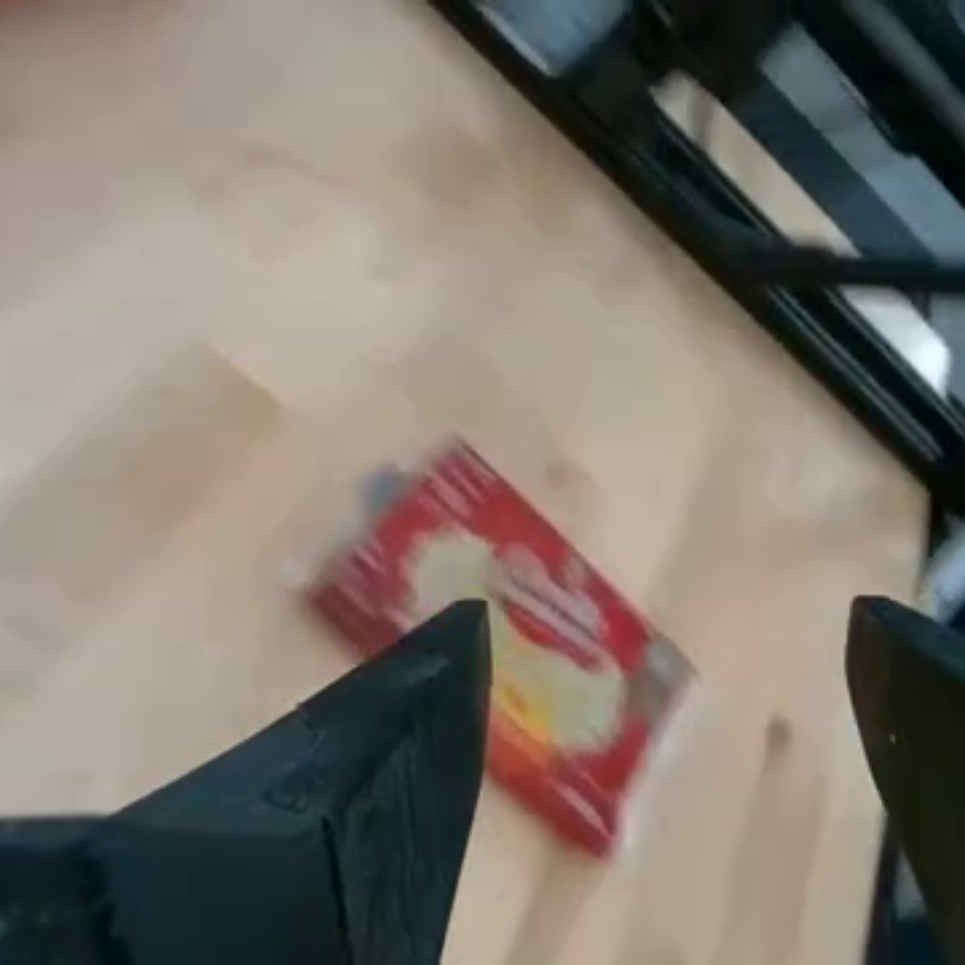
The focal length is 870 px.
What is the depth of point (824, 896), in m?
0.423
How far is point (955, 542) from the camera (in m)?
0.577
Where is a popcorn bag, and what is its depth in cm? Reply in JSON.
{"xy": [593, 674], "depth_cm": 37.7}
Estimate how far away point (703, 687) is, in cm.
42.9
